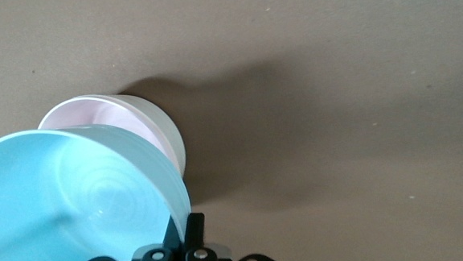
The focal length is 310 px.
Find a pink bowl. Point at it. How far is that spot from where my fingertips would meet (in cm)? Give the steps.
Where the fingertips would meet: pixel (187, 229), depth ≈ 16.4 cm
Pink bowl: pixel (105, 116), depth ≈ 23.6 cm
Ahead = object depth − fingertip depth = 23.6 − 16.4 = 7.2 cm
Right of the fingertips ≈ -6.7 cm
Down from the fingertips ≈ -6.0 cm
Total distance = √(ahead² + right² + down²) = √(7.2² + (-6.7)² + (-6.0)²) = 11.5 cm
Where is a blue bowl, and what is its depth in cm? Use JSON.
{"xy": [62, 213], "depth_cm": 19.4}
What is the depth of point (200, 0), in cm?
22.4
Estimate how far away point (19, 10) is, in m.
0.26
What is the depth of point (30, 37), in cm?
26.2
